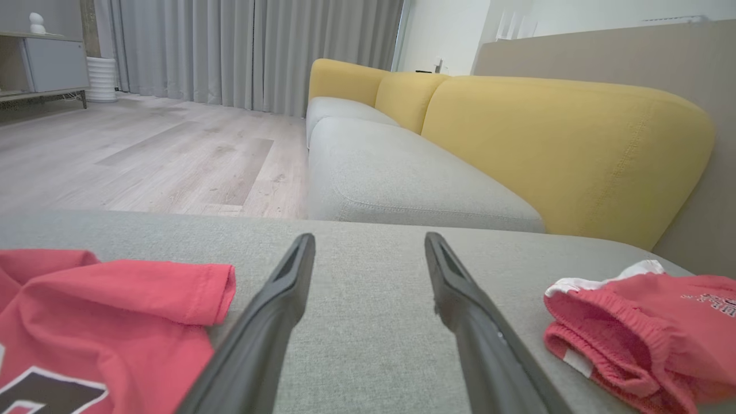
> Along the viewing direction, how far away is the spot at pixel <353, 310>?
22.9 cm
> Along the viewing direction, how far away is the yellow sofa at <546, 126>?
78.3 cm
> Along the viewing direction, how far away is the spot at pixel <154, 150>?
152.4 cm
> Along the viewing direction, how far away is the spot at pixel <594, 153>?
64.5 cm
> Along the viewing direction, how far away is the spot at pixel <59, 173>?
109.7 cm
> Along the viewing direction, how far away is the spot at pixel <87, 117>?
185.5 cm
